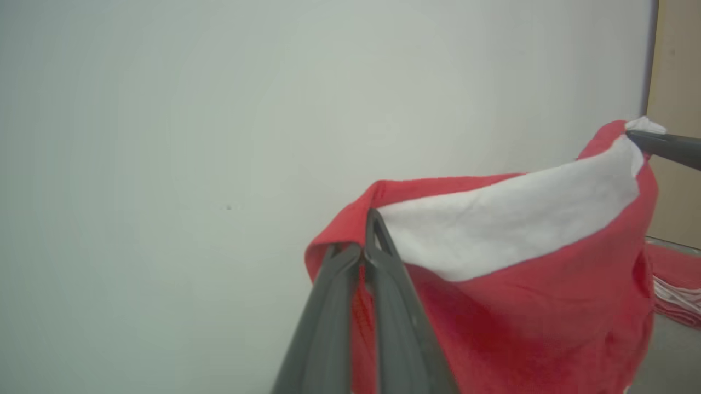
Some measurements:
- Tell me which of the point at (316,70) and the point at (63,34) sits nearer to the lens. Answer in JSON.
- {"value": "point at (63,34)"}
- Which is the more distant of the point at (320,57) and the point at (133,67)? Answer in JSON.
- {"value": "point at (320,57)"}
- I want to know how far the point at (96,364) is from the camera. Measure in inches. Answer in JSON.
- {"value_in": 13.1}
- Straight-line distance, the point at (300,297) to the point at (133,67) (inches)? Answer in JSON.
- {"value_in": 15.5}
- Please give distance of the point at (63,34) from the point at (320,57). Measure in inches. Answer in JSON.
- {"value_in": 12.4}
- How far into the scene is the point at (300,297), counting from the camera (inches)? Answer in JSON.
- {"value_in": 17.9}
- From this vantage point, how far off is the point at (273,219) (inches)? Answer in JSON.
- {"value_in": 16.1}
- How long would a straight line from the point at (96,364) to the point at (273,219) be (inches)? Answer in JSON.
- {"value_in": 11.8}
